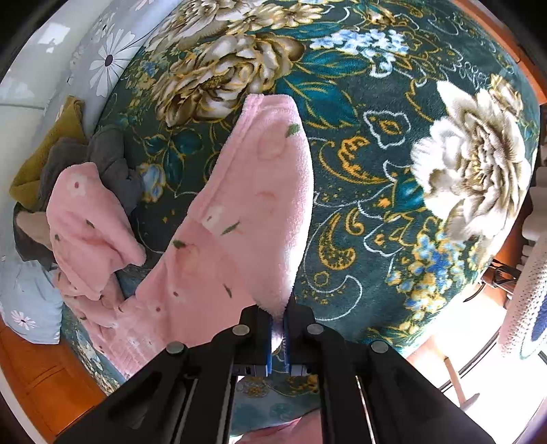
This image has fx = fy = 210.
**Question:** How much is the distance from point (398, 112) to point (299, 84) in centimetres?
**Answer:** 12.0

**Question:** Estimate how far from the lens point (120, 126) is. [centimetres]
**Answer:** 27.4

**Question:** Straight-line distance, point (120, 126) to point (381, 101) in centimetres?
**Answer:** 41.8

**Question:** How far is point (190, 192) from where the picture was taken in centimetres?
**Answer:** 25.6

